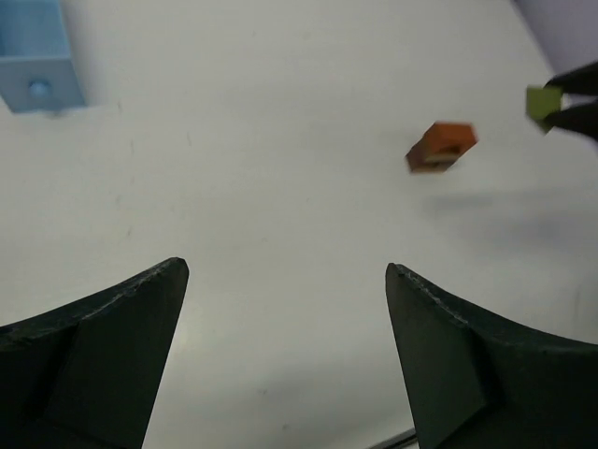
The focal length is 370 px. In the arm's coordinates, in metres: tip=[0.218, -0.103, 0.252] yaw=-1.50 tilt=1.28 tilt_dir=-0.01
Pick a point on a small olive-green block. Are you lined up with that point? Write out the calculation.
Small olive-green block: at (543, 102)
Where the gripper would land, going straight down: (223, 333)
Offset right in the picture ≈ 0.227 m
Offset up in the picture ≈ 0.173 m
Picture right, in the arm's axes = (cos(yaw), sin(yaw)) = (cos(-1.50), sin(-1.50)) = (0.071, -0.997)
Picture up, in the arm's axes = (-sin(yaw), cos(yaw)) = (0.997, 0.071)
Move = offset right × picture right + offset up × picture up = 0.227 × (0.071, -0.997) + 0.173 × (0.997, 0.071) = (0.189, -0.214) m
New position = tip + move = (0.218, -0.103) + (0.189, -0.214) = (0.407, -0.317) m
Length of the move = √(0.189² + (-0.214)²) = 0.286 m
Lined up (within 0.02 m)? 0.286 ≥ 0.02, so no
